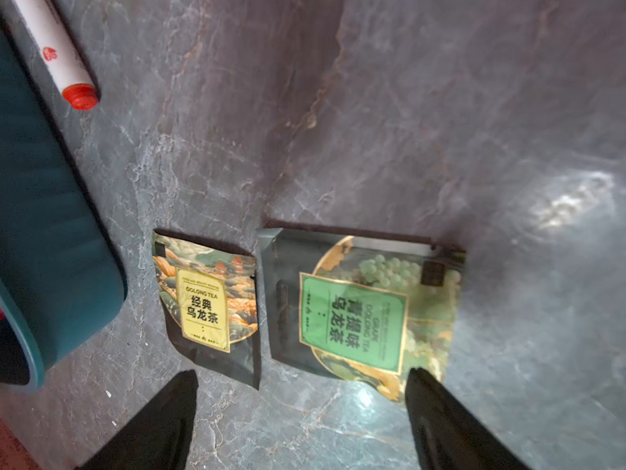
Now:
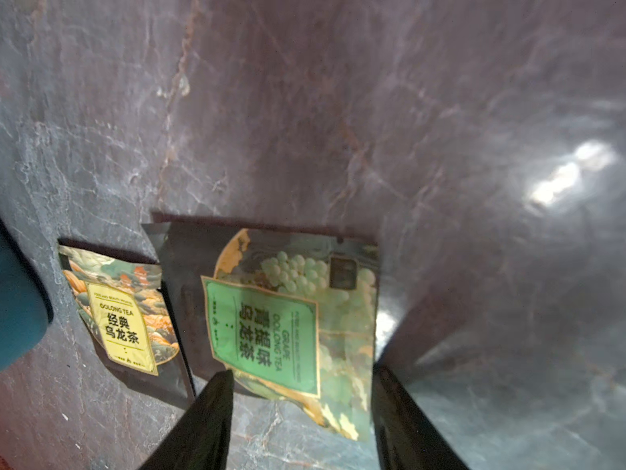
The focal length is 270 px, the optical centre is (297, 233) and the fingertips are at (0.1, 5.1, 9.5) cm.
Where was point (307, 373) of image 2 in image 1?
[391, 353]
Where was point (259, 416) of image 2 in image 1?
[320, 391]
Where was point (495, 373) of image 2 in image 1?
[538, 353]
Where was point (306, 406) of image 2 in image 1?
[384, 382]
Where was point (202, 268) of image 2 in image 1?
[303, 266]
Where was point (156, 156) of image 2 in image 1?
[273, 170]
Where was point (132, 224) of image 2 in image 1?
[234, 222]
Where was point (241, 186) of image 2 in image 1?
[345, 199]
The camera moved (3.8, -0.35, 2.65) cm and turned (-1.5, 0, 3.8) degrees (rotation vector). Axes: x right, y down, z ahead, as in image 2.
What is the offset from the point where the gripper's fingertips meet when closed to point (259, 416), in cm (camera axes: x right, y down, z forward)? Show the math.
Match in image 1: (320, 391)
Lens distortion: small
Corrected for the turn = (320, 391) rotated by (1.5, 0, -3.8) degrees = (330, 380)
Disparity in x = 330 - 259 = 71 px
Pixels from centre = 330 - 297 = 33 px
Depth = (focal length * move right - pixels from centre * move ahead) / disparity = (270 * 3.8 - 33 * 2.65) / 71 = (1026 - 87.45) / 71 = 938.55 / 71 = 13.2 cm
Right of the camera ~ -1.9 cm
Down from the camera ~ 8.3 cm
Offset = (right, down, depth) - fingertips = (-1.9, 8.3, 13.2) - (0.1, 5.1, 9.5) = (-2.0, 3.2, 3.7) cm
Between the fingers? no
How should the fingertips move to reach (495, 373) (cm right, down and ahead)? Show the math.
Match in image 1: (538, 353)
Lens distortion: small
Corrected for the turn = (538, 353) rotated by (1.5, 0, -3.8) degrees = (543, 329)
Disparity in x = 543 - 495 = 48 px
Pixels from centre = 543 - 297 = 246 px
Depth = (focal length * move right - pixels from centre * move ahead) / disparity = (270 * 3.8 - 246 * 2.65) / 48 = (1026 - 651.9) / 48 = 374.1 / 48 = 7.8 cm
Right of the camera ~ 5.7 cm
Down from the camera ~ 3.8 cm
Offset = (right, down, depth) - fingertips = (5.7, 3.8, 7.8) - (0.1, 5.1, 9.5) = (5.6, -1.3, -1.7) cm
Between the fingers? no
